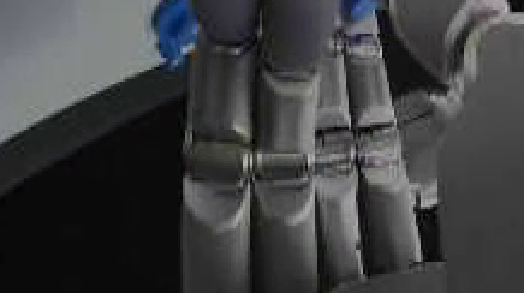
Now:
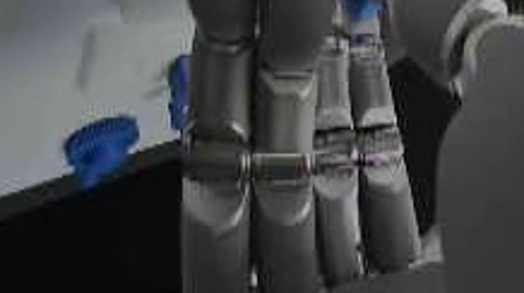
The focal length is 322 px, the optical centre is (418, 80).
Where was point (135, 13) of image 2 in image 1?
out of view
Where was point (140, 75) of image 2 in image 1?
out of view
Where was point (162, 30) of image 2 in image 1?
out of view
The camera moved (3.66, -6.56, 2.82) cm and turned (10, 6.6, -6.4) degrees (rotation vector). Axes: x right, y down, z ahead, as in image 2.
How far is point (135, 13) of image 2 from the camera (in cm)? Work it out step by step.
Same point in image 1: out of view, so can't triangulate
Depth by eye ≈ 10.6 cm
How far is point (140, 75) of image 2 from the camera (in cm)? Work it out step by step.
Same point in image 1: out of view, so can't triangulate
Depth by eye ≈ 14.8 cm
